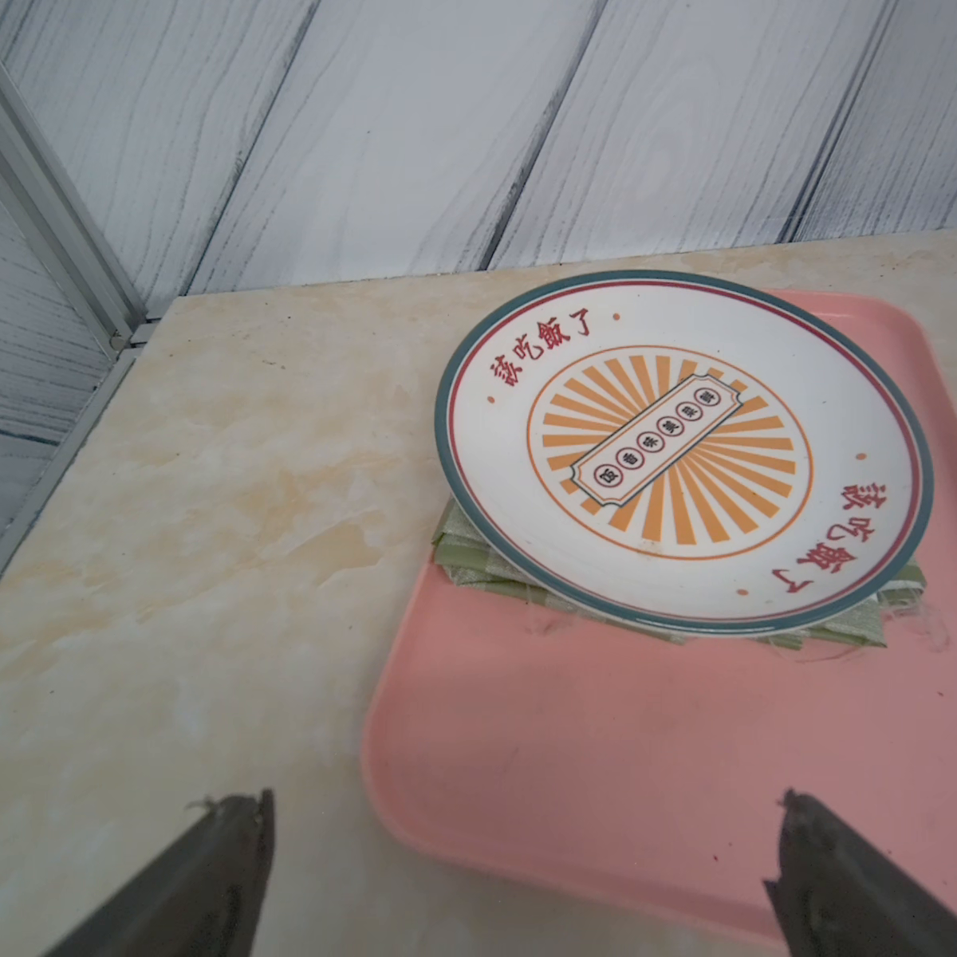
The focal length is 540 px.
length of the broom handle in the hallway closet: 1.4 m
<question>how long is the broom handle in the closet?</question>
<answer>1.4 m</answer>
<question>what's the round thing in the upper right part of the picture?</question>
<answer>a decorated plate</answer>
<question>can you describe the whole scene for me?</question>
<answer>a white plate with a green and red rim and an orange sunburst design sits on a folded green cloth, on top of a pink tray. the tray is on a cream, marble-look surface with a pale wood-look wall behind it. two dark, blurry gripper fingers poke in at the bottom corners.</answer>
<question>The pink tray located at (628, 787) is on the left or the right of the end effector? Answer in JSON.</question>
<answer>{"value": "right"}</answer>
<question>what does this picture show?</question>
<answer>a robot gripper's view of a patterned plate resting on a folded cloth and a pink tray, on a marble-look surface.</answer>
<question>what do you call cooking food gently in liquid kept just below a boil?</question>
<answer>simmering</answer>
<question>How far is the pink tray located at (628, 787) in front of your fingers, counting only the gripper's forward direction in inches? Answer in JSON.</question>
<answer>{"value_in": 2.0}</answer>
